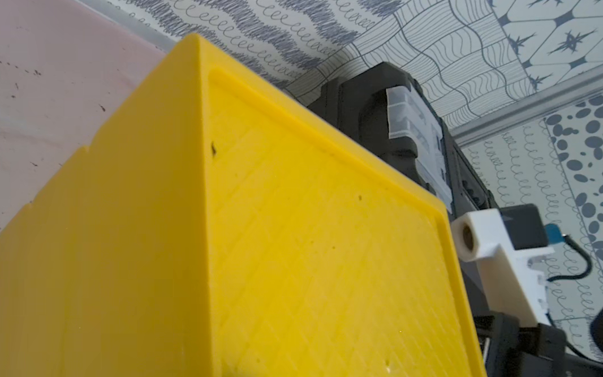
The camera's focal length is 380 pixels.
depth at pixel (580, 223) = 73 cm
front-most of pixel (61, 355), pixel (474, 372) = Pixel (61, 355)
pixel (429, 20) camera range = 54 cm
